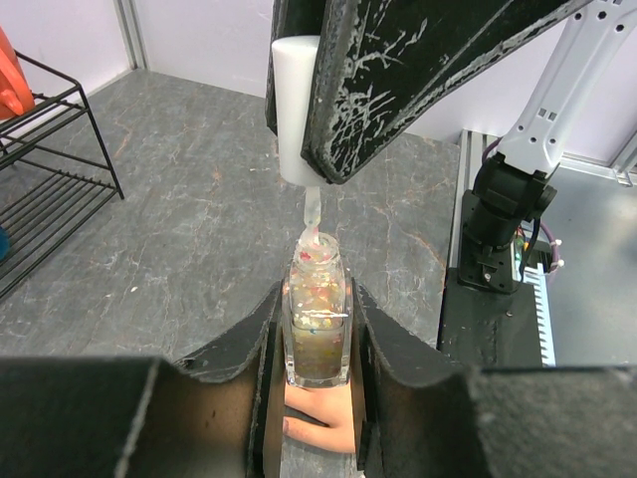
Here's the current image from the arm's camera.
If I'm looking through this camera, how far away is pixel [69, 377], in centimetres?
3.3 centimeters.
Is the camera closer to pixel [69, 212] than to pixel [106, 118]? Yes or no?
Yes.
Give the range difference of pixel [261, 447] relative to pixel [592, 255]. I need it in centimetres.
-48.8 centimeters.
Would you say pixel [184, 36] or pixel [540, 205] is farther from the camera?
Pixel [184, 36].
